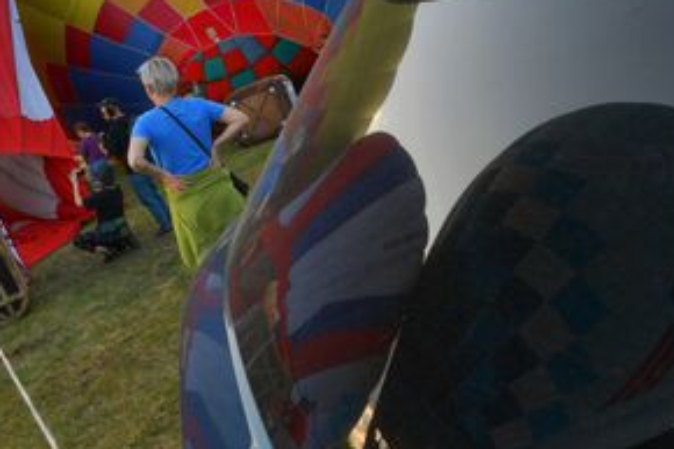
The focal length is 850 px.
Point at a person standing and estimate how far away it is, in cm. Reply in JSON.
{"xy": [187, 159], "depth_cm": 494.3}
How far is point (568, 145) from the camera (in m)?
1.690
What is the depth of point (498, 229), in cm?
173.3
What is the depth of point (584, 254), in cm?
164.5
